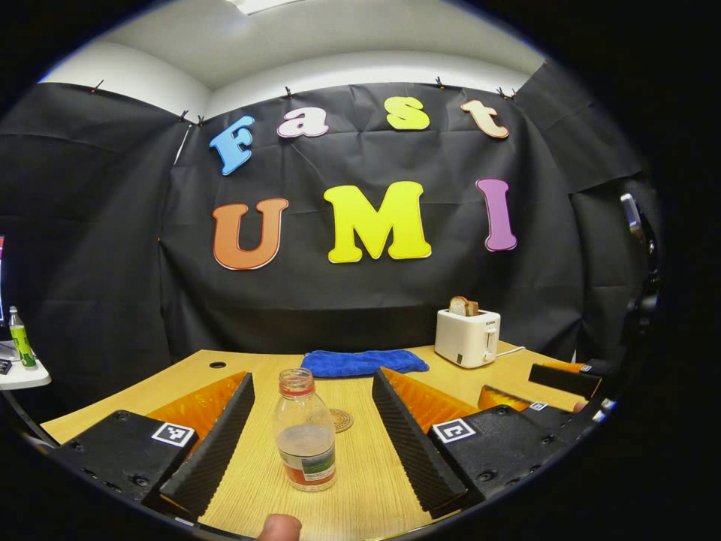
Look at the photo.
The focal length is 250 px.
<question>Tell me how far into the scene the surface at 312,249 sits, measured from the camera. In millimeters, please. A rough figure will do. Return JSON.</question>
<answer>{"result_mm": 764}</answer>
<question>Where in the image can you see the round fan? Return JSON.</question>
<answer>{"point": null}</answer>
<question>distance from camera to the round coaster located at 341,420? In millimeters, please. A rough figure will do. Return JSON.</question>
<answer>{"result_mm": 387}</answer>
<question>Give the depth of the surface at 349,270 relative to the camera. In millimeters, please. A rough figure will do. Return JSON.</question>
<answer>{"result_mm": 756}</answer>
